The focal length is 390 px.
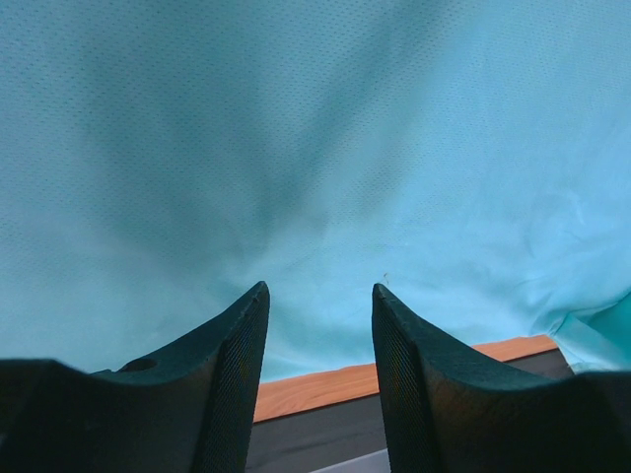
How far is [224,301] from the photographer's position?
178mm

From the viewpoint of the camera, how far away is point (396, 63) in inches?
5.06

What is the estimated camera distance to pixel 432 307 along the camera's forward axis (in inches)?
9.65

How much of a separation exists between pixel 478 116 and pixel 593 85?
0.185 feet

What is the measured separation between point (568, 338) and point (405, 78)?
274 millimetres

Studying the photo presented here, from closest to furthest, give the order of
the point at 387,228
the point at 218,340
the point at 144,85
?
the point at 218,340, the point at 144,85, the point at 387,228

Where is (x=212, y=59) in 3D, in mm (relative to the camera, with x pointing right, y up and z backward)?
(-32, 52, -110)

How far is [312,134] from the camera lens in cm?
13.6

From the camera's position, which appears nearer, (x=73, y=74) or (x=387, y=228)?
(x=73, y=74)

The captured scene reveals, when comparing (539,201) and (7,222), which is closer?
(7,222)

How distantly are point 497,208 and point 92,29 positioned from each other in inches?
7.29

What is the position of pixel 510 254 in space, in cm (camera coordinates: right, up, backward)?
(11.5, -0.9, -23.3)

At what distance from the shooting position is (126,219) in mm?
134

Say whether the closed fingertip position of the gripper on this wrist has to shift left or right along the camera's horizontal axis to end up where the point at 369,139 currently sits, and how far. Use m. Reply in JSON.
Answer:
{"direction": "right", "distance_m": 0.019}

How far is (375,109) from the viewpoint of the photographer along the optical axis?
0.452 feet

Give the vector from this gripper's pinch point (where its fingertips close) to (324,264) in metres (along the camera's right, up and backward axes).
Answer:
(0.002, 0.008, -0.035)

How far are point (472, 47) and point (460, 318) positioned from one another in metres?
0.187

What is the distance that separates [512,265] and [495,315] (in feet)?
0.191

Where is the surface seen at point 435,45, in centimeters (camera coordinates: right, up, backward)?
(3.8, 6.5, -12.9)

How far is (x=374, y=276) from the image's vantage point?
0.664 feet

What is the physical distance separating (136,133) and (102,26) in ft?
0.097

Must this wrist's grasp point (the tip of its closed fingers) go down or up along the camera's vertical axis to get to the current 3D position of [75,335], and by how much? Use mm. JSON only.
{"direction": "down", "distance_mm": 21}

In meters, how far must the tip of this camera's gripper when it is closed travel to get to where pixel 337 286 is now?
0.050

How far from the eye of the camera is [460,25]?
0.416ft

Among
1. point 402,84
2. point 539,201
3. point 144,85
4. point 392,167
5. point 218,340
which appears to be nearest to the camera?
point 218,340

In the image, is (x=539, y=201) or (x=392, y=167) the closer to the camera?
(x=392, y=167)

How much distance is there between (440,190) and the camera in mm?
176
